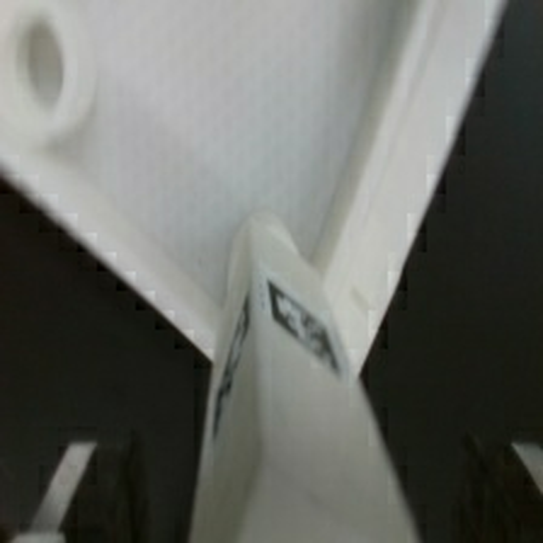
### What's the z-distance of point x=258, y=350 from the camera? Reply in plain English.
Somewhere near 0.076 m.

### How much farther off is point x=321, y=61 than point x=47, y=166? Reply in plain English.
0.025 m, approximately.

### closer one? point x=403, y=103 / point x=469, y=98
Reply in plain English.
Closer: point x=403, y=103

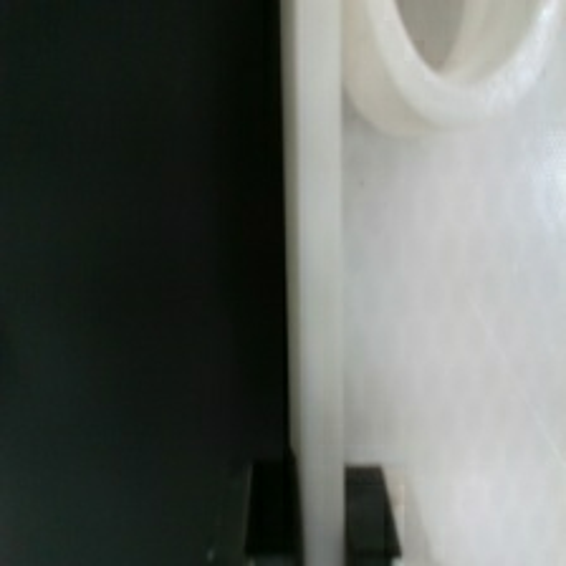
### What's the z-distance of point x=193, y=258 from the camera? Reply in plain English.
Somewhere near 0.120 m.

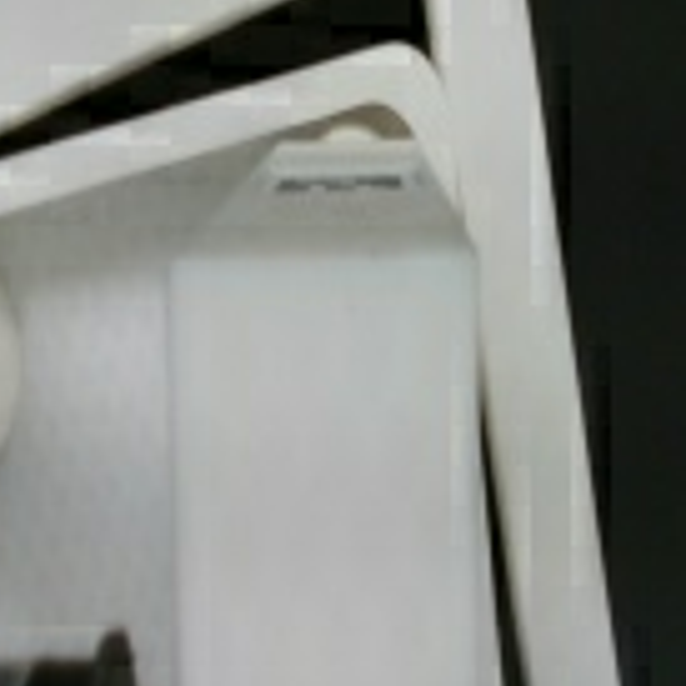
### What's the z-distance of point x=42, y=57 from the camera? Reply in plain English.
Somewhere near 0.177 m.

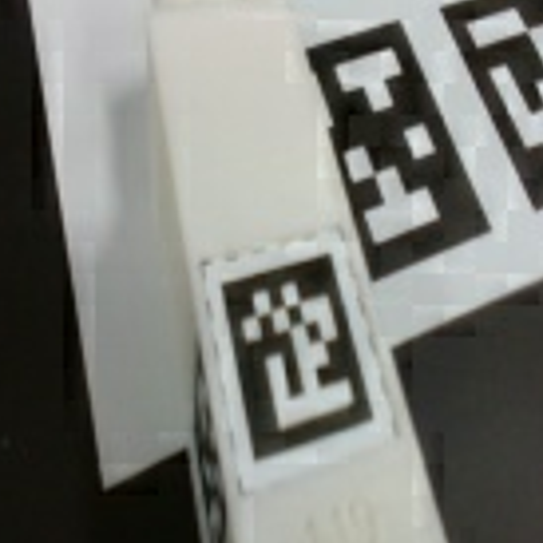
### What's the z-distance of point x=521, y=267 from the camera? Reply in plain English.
Somewhere near 0.155 m.

